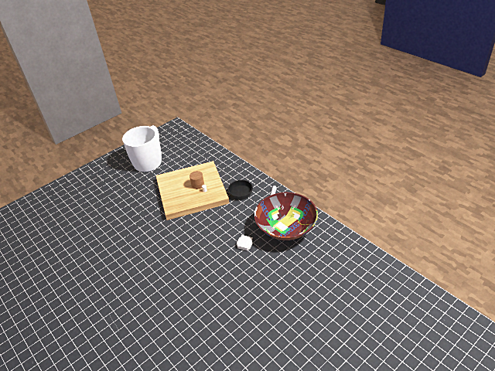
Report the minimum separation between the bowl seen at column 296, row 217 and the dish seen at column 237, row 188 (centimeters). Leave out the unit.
6.5
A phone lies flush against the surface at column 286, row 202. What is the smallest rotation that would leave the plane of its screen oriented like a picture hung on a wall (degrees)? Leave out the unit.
36
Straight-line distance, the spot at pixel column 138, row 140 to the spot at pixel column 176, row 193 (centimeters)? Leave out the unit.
20.4
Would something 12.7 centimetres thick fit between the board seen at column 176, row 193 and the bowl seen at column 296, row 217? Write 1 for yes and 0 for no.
0
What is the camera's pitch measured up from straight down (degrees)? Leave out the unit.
48
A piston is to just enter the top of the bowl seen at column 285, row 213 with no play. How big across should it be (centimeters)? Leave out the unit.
12.1
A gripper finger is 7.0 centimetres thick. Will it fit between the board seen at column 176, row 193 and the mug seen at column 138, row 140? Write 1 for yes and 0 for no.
0
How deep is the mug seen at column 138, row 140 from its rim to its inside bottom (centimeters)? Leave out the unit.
7.7
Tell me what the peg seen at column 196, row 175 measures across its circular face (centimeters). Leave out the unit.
3.0
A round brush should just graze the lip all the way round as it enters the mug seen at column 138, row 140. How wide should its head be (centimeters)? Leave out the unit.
7.3
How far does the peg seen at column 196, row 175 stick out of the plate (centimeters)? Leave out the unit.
2.9
